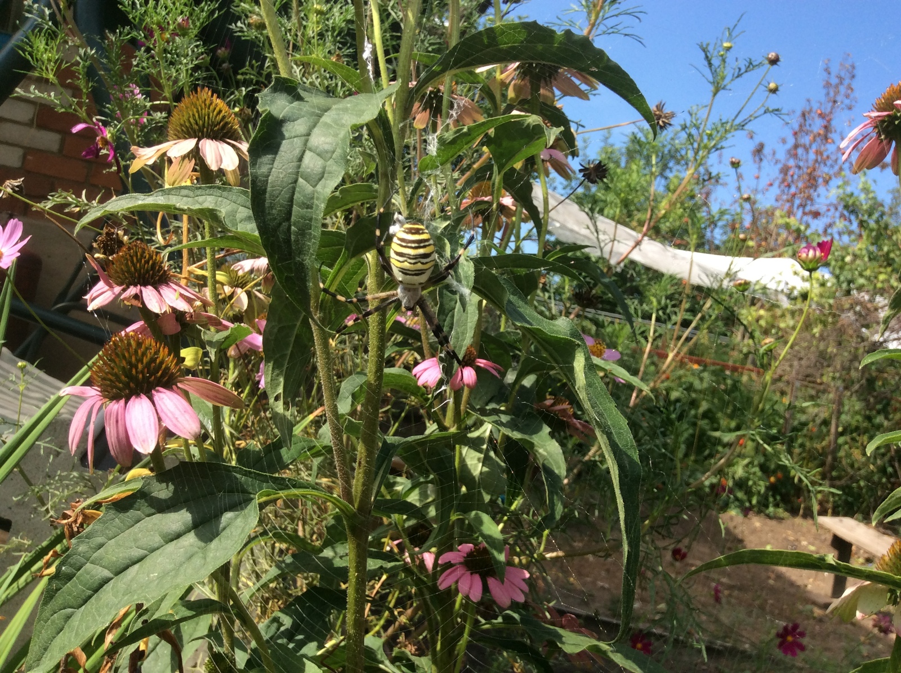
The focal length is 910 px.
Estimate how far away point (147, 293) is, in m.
0.31
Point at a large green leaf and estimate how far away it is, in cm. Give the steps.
Position in the image: (592, 406)
Opposite edges: (489, 271), (627, 631)
Apparent size = sqrt((627 - 489)^2 + (631 - 271)^2) = 386 px
Real size ≈ 10.5 cm
Depth = focal length * real size / apparent size = 910 * 10.5 / 386 = 24.8 cm
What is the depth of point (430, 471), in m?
0.35
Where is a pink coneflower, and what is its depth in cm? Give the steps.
Position in the image: (139, 398)
Opposite edges: (79, 407), (233, 393)
Apparent size = sqrt((233 - 79)^2 + (407 - 393)^2) = 155 px
Real size ≈ 4.9 cm
Depth = focal length * real size / apparent size = 910 * 4.9 / 155 = 28.8 cm
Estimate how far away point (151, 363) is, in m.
0.29
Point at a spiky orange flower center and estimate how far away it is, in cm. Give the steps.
Position in the image: (133, 366)
Opposite edges: (91, 372), (178, 362)
Apparent size = sqrt((178 - 91)^2 + (372 - 362)^2) = 88 px
Real size ≈ 2.8 cm
Depth = focal length * real size / apparent size = 910 * 2.8 / 88 = 29.0 cm
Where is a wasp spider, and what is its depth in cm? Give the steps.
Position in the image: (406, 276)
Opposite edges: (403, 306), (417, 222)
Apparent size = sqrt((417 - 403)^2 + (306 - 222)^2) = 85 px
Real size ≈ 2.4 cm
Depth = focal length * real size / apparent size = 910 * 2.4 / 85 = 25.7 cm
